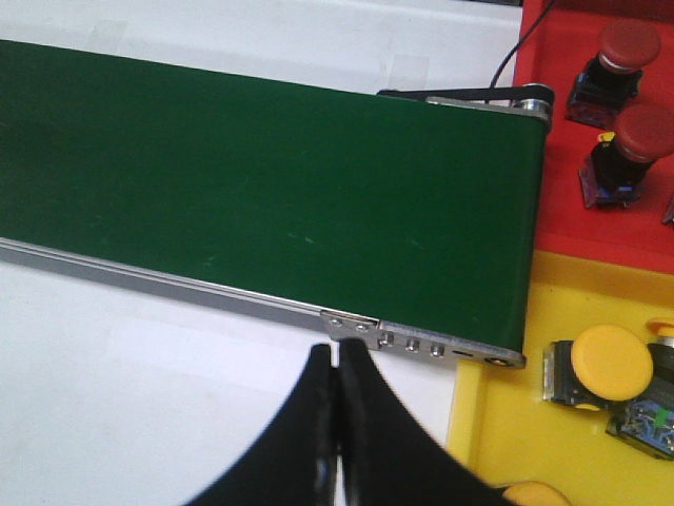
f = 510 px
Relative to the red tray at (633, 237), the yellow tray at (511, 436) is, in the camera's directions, 99 mm to the left, 122 mm down and 42 mm back.
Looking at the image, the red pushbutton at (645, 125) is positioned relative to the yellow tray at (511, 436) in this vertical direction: up.
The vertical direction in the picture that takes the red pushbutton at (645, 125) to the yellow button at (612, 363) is down.
